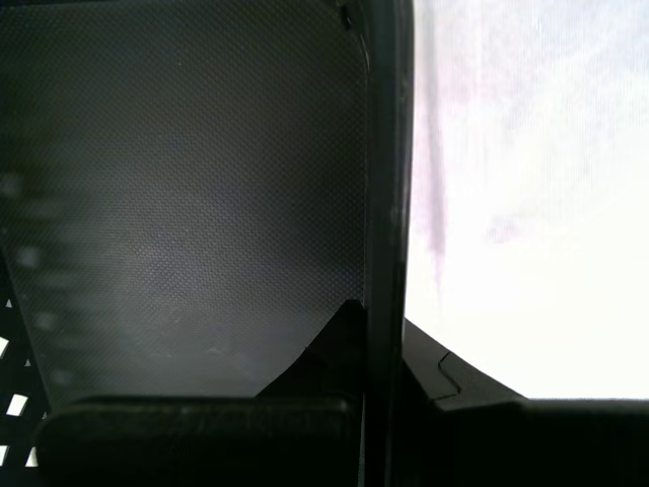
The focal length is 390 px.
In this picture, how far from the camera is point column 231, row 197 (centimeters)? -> ~14.4 centimeters.
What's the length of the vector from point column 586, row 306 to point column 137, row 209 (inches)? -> ~10.8 inches.
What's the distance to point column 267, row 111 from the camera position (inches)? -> ~5.3 inches.
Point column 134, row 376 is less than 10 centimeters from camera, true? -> No.
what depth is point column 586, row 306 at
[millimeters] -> ~257 millimeters.
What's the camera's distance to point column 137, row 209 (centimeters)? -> ~15.2 centimeters.
